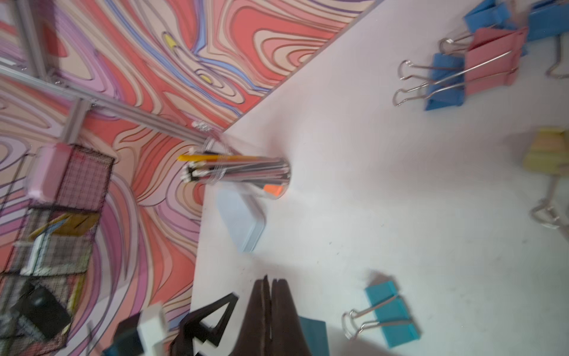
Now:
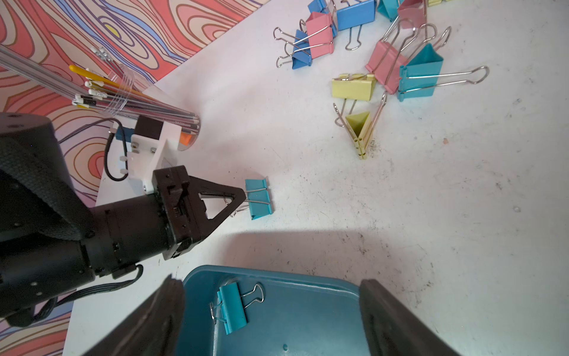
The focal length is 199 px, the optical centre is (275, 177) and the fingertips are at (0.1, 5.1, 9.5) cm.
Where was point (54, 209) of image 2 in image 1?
out of view
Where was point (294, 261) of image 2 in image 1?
out of view
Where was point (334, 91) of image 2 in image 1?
[532, 161]
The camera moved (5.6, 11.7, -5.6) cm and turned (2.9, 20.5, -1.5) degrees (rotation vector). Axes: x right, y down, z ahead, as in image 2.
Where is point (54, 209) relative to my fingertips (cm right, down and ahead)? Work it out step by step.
Same point in image 1: out of view, so can't triangulate
Depth by eye ≈ 13.7 cm
Right of the camera ≈ -15.3 cm
Down from the camera ≈ 2.0 cm
Offset = (right, down, depth) - fingertips = (-15.3, 2.0, 13.7) - (0.1, 5.1, 9.5) = (-15.4, -3.1, 4.2) cm
Would closing now pinch that exact spot? no
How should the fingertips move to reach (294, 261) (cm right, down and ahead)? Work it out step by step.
Same point in image 1: out of view, so can't triangulate
Depth by eye ≈ 25.7 cm
Right of the camera ≈ 2.4 cm
Down from the camera ≈ 10.1 cm
Offset = (right, down, depth) - fingertips = (2.4, 10.1, 25.7) - (0.1, 5.1, 9.5) = (2.3, 5.0, 16.2) cm
Would closing now pinch that exact spot? no
